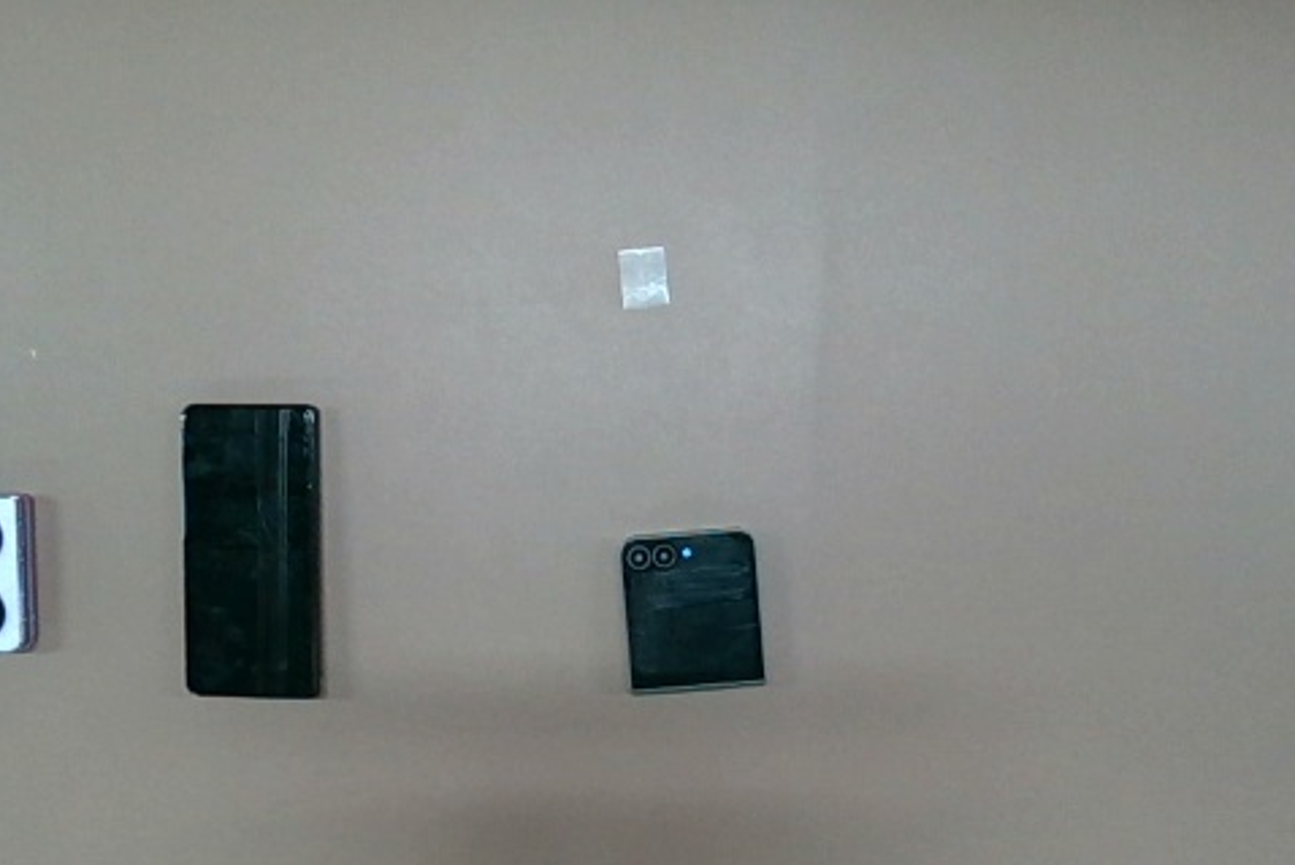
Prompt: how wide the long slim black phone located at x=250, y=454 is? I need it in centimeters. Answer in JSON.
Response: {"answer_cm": 7.2}

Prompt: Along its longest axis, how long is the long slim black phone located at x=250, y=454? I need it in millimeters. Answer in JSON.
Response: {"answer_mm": 156}

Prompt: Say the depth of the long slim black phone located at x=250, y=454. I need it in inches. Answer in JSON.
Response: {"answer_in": 22.0}

